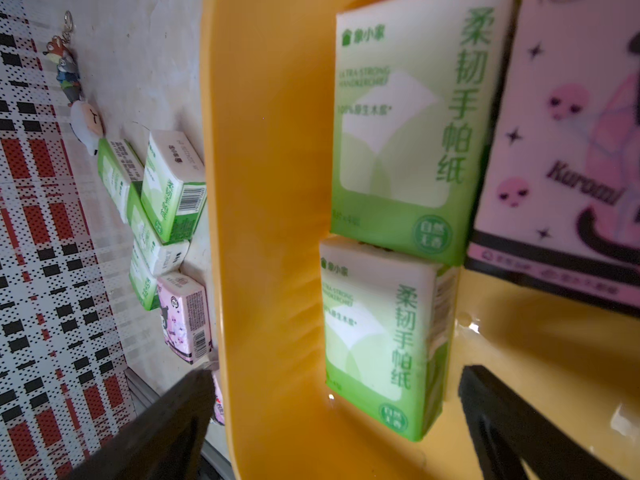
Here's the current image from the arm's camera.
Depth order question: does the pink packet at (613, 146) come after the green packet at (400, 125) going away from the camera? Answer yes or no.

No.

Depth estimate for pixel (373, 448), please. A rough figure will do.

160 mm.

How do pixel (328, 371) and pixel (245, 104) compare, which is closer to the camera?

Pixel (245, 104).

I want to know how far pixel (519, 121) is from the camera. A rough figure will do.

65 mm.

